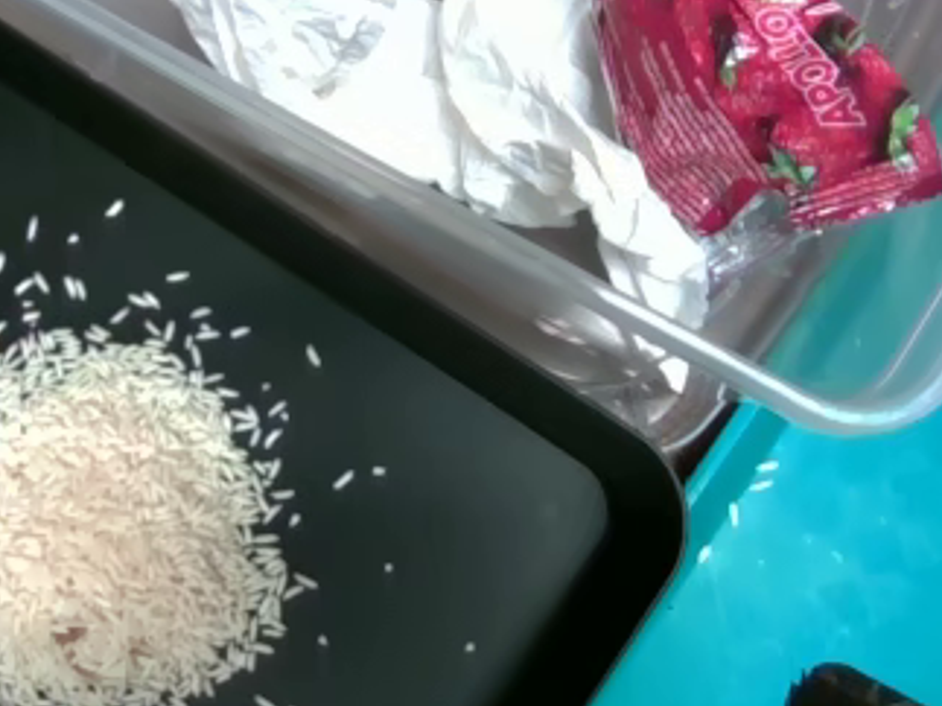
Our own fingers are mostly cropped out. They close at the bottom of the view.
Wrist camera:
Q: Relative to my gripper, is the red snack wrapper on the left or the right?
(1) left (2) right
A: (2)
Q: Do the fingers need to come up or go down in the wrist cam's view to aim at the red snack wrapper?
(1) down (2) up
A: (2)
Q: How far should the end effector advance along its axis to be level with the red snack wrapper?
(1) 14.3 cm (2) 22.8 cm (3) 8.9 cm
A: (1)
